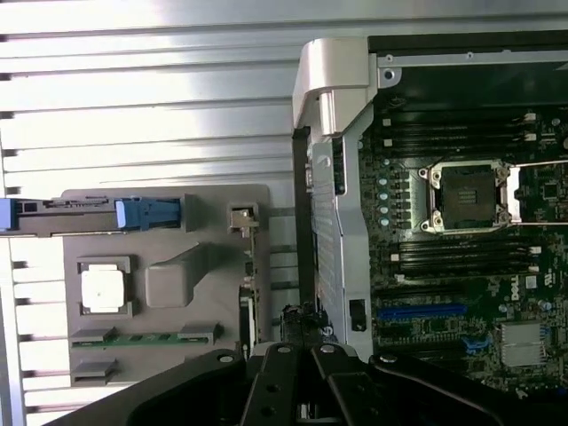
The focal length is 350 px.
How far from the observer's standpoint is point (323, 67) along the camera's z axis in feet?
0.682

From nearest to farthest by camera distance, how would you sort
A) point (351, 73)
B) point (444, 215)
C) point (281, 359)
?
1. point (281, 359)
2. point (351, 73)
3. point (444, 215)

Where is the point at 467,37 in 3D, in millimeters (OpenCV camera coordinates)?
(111, -109, 209)

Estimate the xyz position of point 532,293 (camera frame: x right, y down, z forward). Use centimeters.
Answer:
(26.8, 8.2, 37.1)

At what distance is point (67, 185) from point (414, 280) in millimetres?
383

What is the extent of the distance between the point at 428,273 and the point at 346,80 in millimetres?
237

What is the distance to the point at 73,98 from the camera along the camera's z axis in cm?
37.1

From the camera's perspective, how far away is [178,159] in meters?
0.375

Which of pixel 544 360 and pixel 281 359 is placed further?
pixel 544 360

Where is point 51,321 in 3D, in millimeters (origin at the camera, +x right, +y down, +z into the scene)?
(-252, 114, 376)

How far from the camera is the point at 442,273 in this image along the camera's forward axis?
356mm

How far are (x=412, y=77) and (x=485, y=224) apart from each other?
0.677ft

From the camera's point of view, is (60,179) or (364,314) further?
(60,179)

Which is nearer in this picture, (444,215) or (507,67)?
(507,67)

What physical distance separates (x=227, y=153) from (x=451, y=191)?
0.239 m

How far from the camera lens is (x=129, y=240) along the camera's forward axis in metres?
0.369

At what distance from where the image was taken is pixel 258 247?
1.233 feet

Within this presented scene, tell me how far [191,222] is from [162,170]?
0.233 feet

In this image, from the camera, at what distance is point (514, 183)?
1.160ft

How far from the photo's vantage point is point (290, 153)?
0.376 m

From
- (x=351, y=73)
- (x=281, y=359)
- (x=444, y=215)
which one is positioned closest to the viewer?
(x=281, y=359)

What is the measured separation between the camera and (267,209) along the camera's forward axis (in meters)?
0.375

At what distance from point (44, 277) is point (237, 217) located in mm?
261
